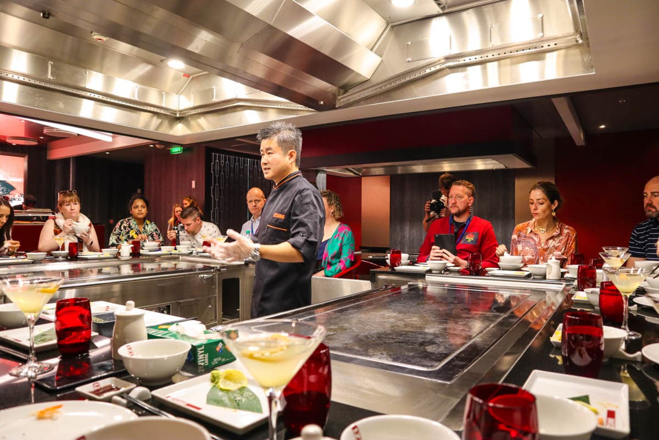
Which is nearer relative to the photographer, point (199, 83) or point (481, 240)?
point (481, 240)

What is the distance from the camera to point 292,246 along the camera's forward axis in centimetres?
229

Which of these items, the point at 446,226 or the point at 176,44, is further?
the point at 446,226

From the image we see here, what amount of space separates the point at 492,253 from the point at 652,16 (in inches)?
75.9

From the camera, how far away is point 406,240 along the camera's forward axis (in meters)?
8.09

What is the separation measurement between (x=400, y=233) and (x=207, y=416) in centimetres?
753

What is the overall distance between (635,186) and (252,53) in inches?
275

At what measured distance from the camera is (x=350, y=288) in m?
2.87

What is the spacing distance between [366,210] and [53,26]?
5980mm

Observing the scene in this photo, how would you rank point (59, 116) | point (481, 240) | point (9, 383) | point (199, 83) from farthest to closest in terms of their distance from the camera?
point (199, 83)
point (59, 116)
point (481, 240)
point (9, 383)

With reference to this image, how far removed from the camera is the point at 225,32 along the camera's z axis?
2.95 metres

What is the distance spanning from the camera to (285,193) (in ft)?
8.21

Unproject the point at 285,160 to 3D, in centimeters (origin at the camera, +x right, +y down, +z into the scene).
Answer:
(-26, -35, 251)

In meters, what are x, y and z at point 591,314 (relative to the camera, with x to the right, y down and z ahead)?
(0.63, 0.23, 1.04)

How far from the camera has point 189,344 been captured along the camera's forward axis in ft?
3.49

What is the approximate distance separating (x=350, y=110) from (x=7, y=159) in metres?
9.35

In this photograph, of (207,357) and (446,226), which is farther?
(446,226)

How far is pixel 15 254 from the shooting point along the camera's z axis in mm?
3934

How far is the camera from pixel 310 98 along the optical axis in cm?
452

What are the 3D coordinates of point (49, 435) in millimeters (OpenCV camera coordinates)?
(-471, 362, 726)

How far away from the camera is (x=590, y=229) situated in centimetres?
764

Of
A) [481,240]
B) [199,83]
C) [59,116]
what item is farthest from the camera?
[199,83]

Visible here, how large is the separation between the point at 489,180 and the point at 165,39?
6043mm
